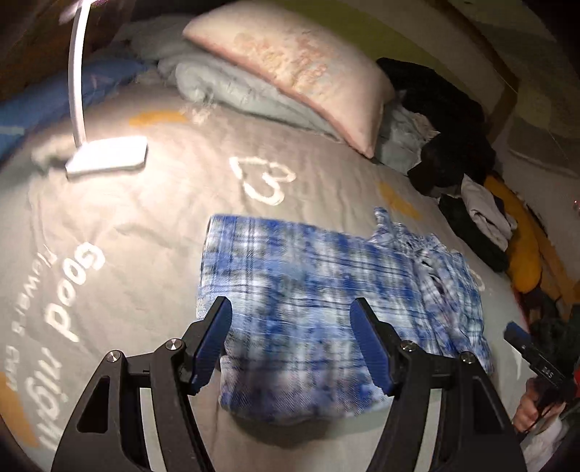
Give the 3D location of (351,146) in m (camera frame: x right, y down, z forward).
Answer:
(0.172, -0.269, 0.569)

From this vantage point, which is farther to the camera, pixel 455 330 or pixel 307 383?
pixel 455 330

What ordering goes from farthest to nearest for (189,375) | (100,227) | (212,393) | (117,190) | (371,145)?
(371,145) > (117,190) > (100,227) > (212,393) > (189,375)

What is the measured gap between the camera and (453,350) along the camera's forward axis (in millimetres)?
183

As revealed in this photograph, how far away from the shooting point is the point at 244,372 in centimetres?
12.4

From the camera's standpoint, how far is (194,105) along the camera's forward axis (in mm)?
443

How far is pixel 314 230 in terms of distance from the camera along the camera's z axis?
0.268 metres

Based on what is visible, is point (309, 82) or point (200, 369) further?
point (309, 82)

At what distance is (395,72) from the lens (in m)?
0.583

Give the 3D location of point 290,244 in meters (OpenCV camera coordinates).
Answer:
(0.001, 0.002, 0.211)

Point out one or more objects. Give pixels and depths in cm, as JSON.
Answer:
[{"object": "pink pillow", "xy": [290, 61], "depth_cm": 43.2}]

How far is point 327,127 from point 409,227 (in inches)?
13.87

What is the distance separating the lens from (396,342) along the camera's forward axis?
7.6 cm

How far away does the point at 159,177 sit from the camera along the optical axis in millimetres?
252

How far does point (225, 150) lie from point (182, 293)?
0.906 ft

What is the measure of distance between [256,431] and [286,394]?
1.64 inches

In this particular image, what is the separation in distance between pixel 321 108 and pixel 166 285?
0.548 m

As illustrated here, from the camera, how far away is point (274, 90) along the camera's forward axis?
496 mm
